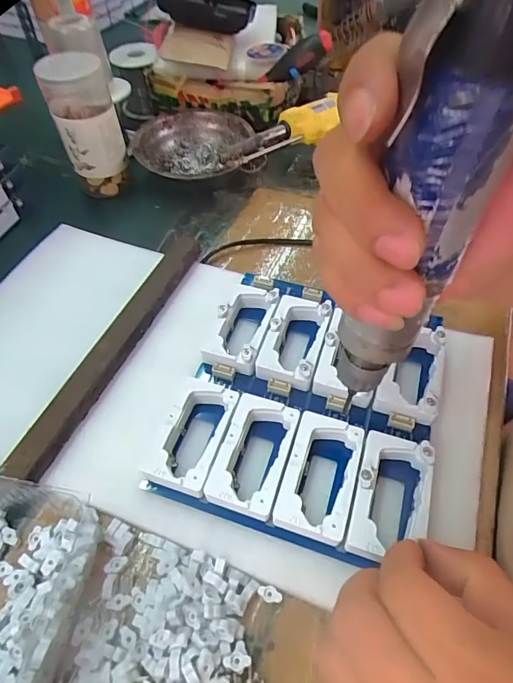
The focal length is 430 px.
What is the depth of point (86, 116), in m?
0.400
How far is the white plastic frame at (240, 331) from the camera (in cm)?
31.7
